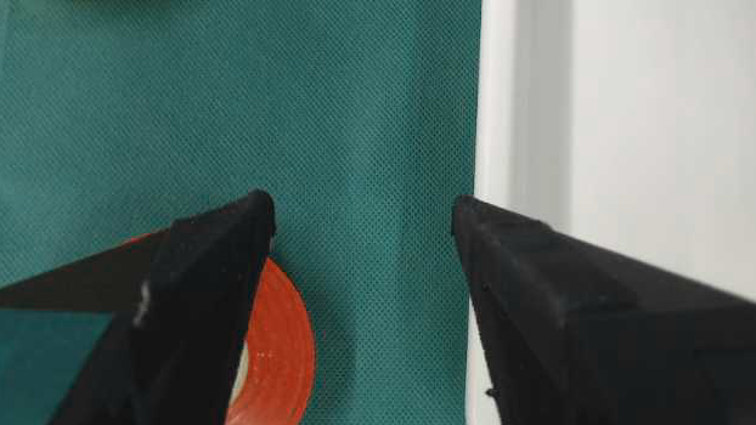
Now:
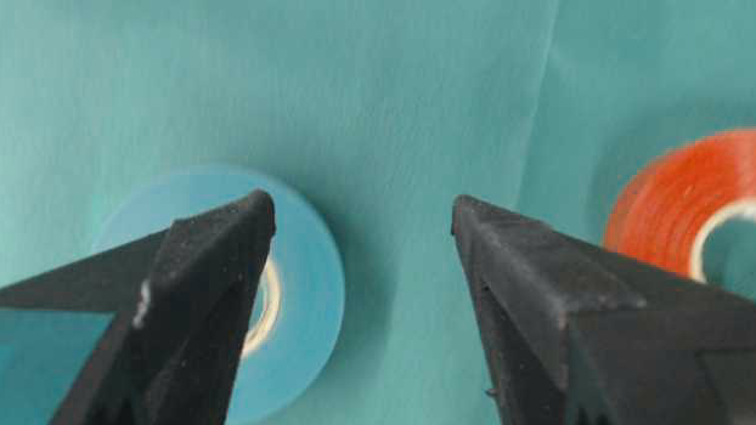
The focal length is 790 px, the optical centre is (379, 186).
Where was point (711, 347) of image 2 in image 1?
on the gripper
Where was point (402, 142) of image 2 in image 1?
out of view
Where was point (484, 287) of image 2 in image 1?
on the gripper
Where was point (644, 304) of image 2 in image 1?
on the gripper
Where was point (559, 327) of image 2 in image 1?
on the gripper
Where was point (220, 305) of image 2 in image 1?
on the gripper
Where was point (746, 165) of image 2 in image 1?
hidden
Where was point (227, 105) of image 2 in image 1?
out of view
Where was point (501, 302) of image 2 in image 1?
on the gripper
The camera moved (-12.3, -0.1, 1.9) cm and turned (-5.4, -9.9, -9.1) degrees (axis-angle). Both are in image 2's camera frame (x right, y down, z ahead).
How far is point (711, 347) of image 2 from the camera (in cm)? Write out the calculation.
Same point in image 1: it moves with the camera, so can't triangulate
Depth by eye ≈ 8.2 cm
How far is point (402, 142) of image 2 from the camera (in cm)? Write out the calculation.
Same point in image 1: out of view, so can't triangulate
Depth by eye ≈ 23.5 cm
